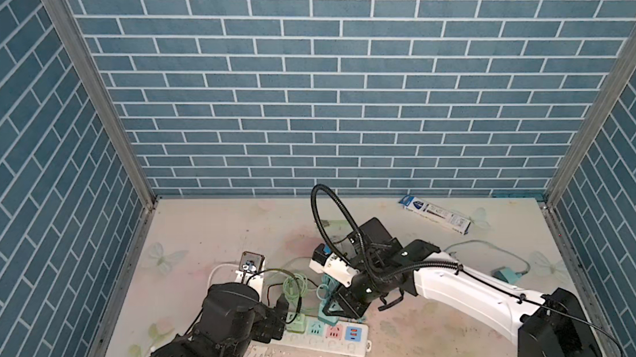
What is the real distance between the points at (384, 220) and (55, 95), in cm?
82.1
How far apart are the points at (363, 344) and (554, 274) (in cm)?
54.3
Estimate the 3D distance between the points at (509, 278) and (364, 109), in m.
0.55
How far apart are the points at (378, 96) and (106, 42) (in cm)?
62.1
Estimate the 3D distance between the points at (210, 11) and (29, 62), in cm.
35.4
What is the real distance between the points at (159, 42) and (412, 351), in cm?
88.0
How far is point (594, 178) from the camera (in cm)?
108.4
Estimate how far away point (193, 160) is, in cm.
118.1
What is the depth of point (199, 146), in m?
1.14
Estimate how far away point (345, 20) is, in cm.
88.7
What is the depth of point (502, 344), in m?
0.94
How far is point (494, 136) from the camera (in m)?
1.12
